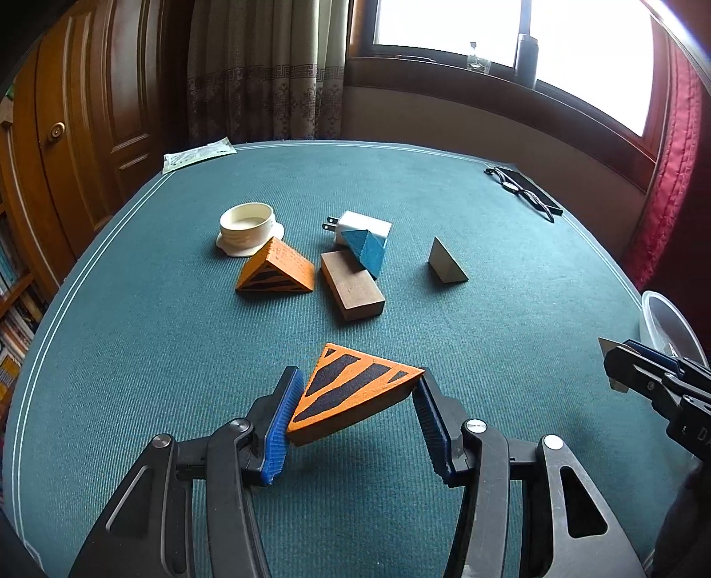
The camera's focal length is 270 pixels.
The spot at pixel (x=231, y=115) closer than the spot at pixel (x=485, y=392)?
Answer:
no
Report the point-to-point distance between the spot at pixel (x=253, y=460) and the spot at pixel (x=313, y=257). Use centimeters.
Answer:
approx. 18.0 cm
Quick one: depth of the spot at pixel (x=253, y=460) (centimeters)?
Answer:
approx. 6.6 cm
From this vantage point, how far off is the spot at pixel (x=303, y=309) (centimeters)?
Answer:
approx. 18.6 cm
So how much further back is the spot at pixel (x=313, y=257) than the spot at pixel (x=316, y=453), then (centimeters)?
Answer:
approx. 10.3 cm
Along the viewing direction, how far away is the spot at pixel (x=205, y=181) (centimeters)?
Answer:
approx. 33.0 cm
Estimate the distance that separates the spot at pixel (x=316, y=453) and the spot at pixel (x=231, y=115). Use centimeters.
Answer:
approx. 102.6 cm
